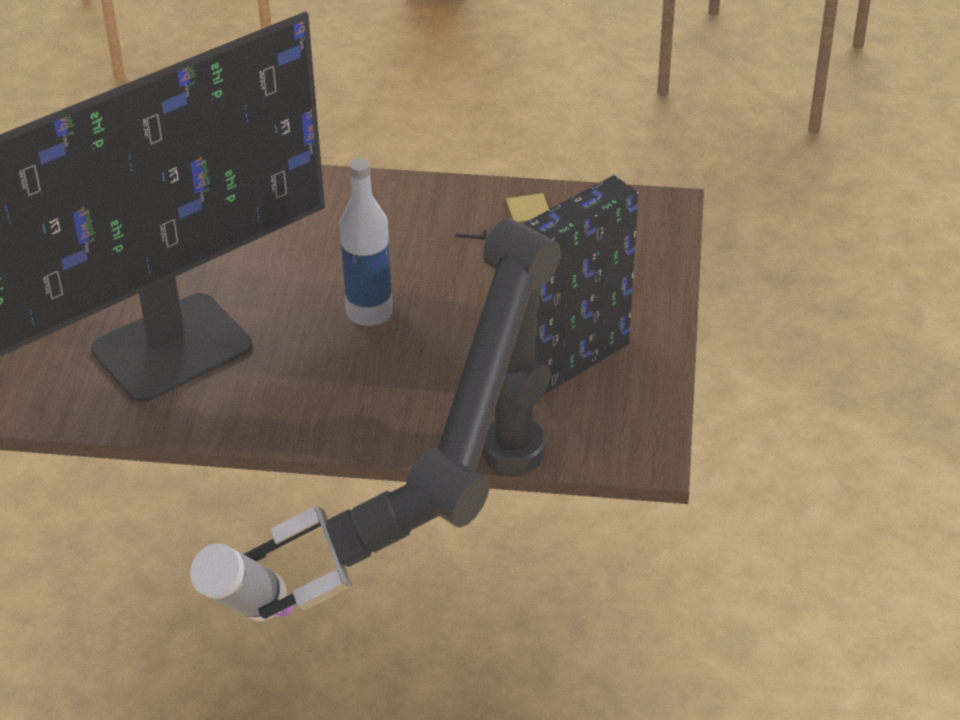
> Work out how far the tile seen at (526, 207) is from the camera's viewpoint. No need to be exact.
330 cm
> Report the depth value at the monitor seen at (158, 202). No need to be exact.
286 cm
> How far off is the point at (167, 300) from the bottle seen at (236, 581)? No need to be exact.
76 cm
